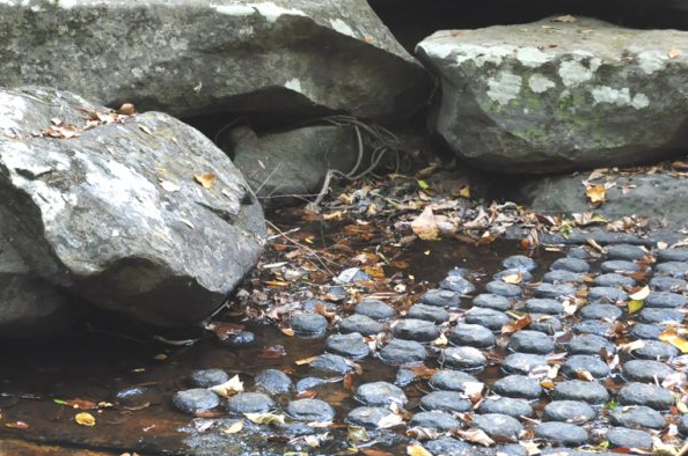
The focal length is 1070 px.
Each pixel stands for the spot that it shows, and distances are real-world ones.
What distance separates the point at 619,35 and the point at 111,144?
129 inches

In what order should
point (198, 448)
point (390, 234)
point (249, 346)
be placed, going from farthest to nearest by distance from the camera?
point (390, 234), point (249, 346), point (198, 448)

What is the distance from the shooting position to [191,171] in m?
4.59

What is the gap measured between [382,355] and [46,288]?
51.3 inches

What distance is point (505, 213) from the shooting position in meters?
5.85

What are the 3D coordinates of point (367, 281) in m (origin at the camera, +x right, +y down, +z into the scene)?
(0.10, 0.24, 4.91)

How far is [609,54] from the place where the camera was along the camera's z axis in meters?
5.95

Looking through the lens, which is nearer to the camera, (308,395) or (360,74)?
(308,395)

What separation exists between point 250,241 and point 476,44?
221cm

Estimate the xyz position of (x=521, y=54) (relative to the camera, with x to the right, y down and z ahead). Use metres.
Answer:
(0.98, -0.96, 5.99)

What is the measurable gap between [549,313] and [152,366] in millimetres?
1630

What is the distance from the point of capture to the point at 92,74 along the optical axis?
226 inches

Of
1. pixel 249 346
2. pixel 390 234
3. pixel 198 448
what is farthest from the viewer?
pixel 390 234

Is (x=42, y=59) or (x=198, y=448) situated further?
(x=42, y=59)

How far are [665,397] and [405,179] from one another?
291cm

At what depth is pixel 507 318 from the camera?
443 cm

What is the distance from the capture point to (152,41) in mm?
5791

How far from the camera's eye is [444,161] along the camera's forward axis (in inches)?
261

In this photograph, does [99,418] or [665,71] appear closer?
[99,418]

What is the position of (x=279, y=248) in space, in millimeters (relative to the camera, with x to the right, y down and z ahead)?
(-319, 99, 5307)

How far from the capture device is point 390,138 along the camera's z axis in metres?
6.60

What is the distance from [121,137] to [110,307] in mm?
857

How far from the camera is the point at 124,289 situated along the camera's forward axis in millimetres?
3770
